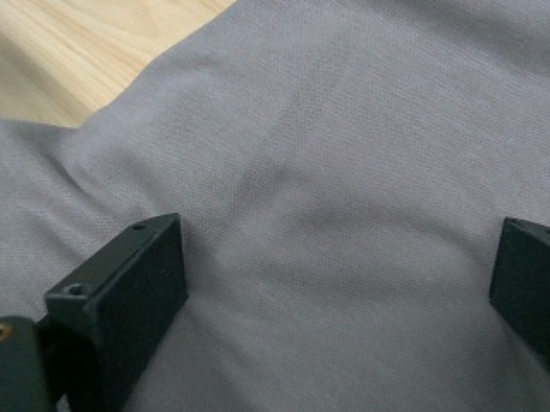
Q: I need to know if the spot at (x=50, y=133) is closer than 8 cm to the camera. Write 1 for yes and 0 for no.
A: 0
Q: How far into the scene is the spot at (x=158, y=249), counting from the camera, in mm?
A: That's 74 mm.
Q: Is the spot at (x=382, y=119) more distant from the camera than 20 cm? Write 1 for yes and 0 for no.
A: 0
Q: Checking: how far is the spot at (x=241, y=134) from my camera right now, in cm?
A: Depth: 9.4 cm.
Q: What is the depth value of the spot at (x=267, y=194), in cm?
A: Depth: 8.9 cm.
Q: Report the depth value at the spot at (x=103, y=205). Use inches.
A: 3.8 in.
